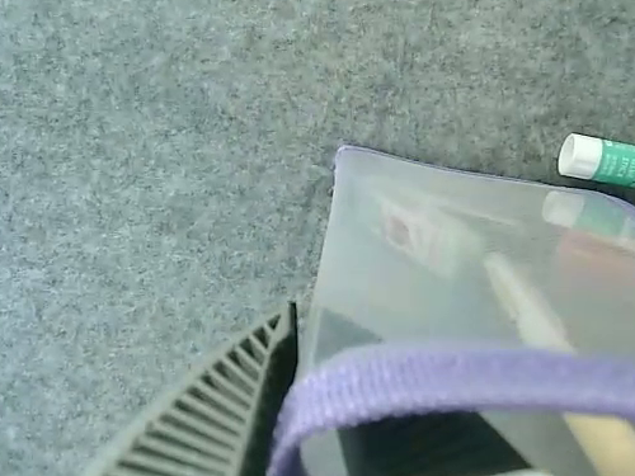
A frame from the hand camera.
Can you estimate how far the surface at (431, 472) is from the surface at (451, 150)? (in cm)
Approx. 21.0 centimeters
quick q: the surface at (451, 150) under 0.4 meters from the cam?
Yes
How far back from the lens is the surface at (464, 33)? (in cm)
Approx. 27.9 centimeters
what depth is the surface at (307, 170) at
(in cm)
Approx. 27.7 centimeters
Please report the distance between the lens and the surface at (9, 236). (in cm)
Approx. 28.2 centimeters
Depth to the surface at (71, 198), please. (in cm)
Approx. 28.2 centimeters
